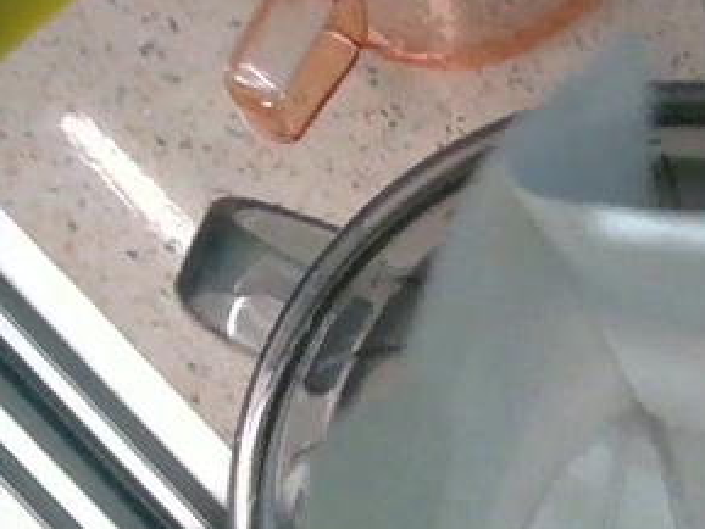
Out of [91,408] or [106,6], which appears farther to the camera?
[91,408]

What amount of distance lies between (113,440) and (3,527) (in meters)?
0.049

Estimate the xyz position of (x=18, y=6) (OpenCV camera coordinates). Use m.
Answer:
(-0.023, -0.018, 0.072)

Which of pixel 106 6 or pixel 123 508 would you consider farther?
pixel 123 508

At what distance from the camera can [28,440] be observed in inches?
12.66

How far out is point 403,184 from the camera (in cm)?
10.8

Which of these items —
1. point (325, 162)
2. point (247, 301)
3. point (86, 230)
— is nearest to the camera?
point (247, 301)

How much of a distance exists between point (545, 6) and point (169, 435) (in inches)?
6.82

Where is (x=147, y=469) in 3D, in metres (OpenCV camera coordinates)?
(-0.063, 0.065, 0.313)

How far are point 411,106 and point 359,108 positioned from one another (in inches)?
0.59

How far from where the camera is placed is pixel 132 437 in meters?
0.313

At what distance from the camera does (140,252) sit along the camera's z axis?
11.89 inches

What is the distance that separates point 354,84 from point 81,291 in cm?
10.7

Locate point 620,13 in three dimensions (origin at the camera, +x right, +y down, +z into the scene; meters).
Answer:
(0.074, -0.070, 0.258)

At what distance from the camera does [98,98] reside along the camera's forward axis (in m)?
0.298

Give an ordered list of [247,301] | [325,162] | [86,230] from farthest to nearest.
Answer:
[86,230] → [325,162] → [247,301]

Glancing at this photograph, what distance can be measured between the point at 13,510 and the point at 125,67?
147mm

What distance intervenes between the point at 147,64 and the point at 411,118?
0.080 metres

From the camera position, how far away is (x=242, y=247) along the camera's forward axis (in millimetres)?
126

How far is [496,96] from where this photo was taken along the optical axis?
270 millimetres

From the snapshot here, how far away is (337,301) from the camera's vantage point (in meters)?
0.112

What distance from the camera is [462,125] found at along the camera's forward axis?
0.896ft

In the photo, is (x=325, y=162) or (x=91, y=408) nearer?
(x=325, y=162)
